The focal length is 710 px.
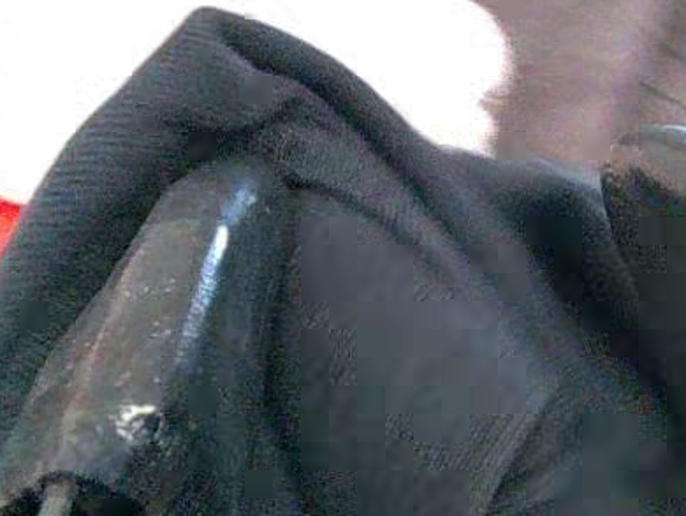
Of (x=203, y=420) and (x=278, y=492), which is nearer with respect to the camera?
(x=203, y=420)

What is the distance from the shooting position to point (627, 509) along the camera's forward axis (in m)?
0.088

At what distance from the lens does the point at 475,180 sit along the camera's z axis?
0.111m

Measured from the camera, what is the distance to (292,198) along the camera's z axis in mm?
99

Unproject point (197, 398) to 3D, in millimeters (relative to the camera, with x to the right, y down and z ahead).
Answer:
(-12, 12, 62)

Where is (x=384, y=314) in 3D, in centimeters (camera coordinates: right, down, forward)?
(0.5, 0.7, 9.3)

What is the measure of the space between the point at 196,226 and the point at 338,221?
0.028m

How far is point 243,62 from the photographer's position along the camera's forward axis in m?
0.103

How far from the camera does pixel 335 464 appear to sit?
0.084 meters

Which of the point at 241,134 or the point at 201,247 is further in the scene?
the point at 241,134

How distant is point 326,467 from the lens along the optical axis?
0.276 ft

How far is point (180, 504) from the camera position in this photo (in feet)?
0.198

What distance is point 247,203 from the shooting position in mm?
84

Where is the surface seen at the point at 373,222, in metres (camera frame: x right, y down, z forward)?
(0.004, -0.005, 0.099)

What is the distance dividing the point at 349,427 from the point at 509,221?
0.043m

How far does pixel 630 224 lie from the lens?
0.317 feet

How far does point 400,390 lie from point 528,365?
0.016 metres

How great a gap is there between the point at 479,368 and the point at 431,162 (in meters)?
0.032

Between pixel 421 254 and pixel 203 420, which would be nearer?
pixel 203 420

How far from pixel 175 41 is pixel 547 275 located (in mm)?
64
